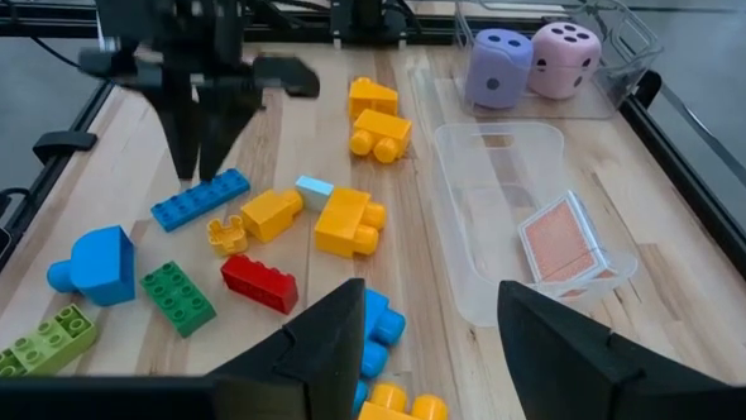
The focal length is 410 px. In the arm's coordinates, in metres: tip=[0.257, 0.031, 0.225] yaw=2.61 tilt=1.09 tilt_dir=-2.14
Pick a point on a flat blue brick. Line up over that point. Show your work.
Flat blue brick: pixel (197, 197)
Spot straight below the gripper: below the picture
Gap right in the picture ≈ -0.202 m
Gap up in the picture ≈ 0.247 m
Picture right, in the arm's axes = (cos(yaw), sin(yaw)) = (cos(2.61), sin(2.61)) = (-0.862, 0.507)
Picture up, in the arm's axes = (-sin(yaw), cos(yaw)) = (-0.507, -0.862)
Move = gap right * picture right + gap up * picture up = -0.202 * (-0.862, 0.507) + 0.247 * (-0.507, -0.862) = (0.049, -0.315) m
New position = tip + move = (0.257, 0.031) + (0.049, -0.315) = (0.306, -0.284) m
Length of the move = sqrt(0.049^2 + (-0.315)^2) = 0.319 m
Lined up to begin with (within 0.02 m)? 0.319 >= 0.02, so no
